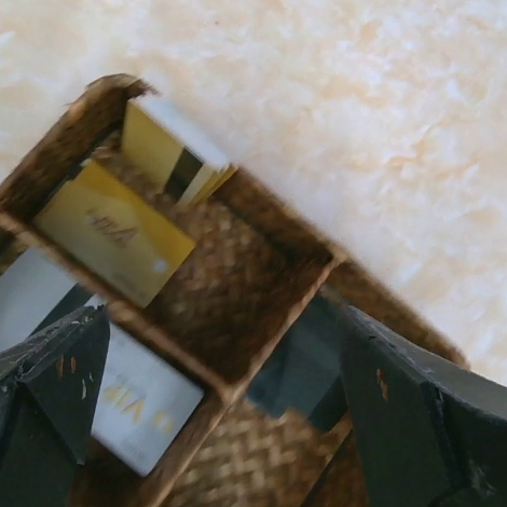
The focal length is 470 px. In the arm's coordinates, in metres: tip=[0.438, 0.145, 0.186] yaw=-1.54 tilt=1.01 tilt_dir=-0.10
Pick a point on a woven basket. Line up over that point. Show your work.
Woven basket: at (244, 458)
Going straight down, the gripper lands at: (171, 313)
Error right in the image: about 0.051 m
Error up in the image: about -0.098 m
Image right, in the arm's axes = (cos(yaw), sin(yaw)) = (cos(-1.54), sin(-1.54)) = (0.031, -1.000)
Image up, in the arm's axes = (-sin(yaw), cos(yaw)) = (1.000, 0.031)
Move = error right * image right + error up * image up = 0.051 * (0.031, -1.000) + (-0.098) * (1.000, 0.031) = (-0.096, -0.054) m
Goal = tip + move = (0.438, 0.145) + (-0.096, -0.054) = (0.342, 0.091) m
Length of the move = sqrt((-0.096)^2 + (-0.054)^2) = 0.110 m
Lined up before moving (within 0.02 m)? 0.110 >= 0.02, so no
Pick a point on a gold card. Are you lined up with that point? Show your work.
Gold card: at (97, 218)
Going straight down, the gripper lands at: (171, 313)
Error right in the image: about -0.048 m
Error up in the image: about 0.060 m
Image right, in the arm's axes = (cos(yaw), sin(yaw)) = (cos(-1.54), sin(-1.54)) = (0.031, -1.000)
Image up, in the arm's axes = (-sin(yaw), cos(yaw)) = (1.000, 0.031)
Move = error right * image right + error up * image up = -0.048 * (0.031, -1.000) + 0.060 * (1.000, 0.031) = (0.059, 0.050) m
Goal = tip + move = (0.438, 0.145) + (0.059, 0.050) = (0.497, 0.195) m
Length of the move = sqrt(0.059^2 + 0.050^2) = 0.077 m
Lined up (within 0.02 m)? 0.077 >= 0.02, so no
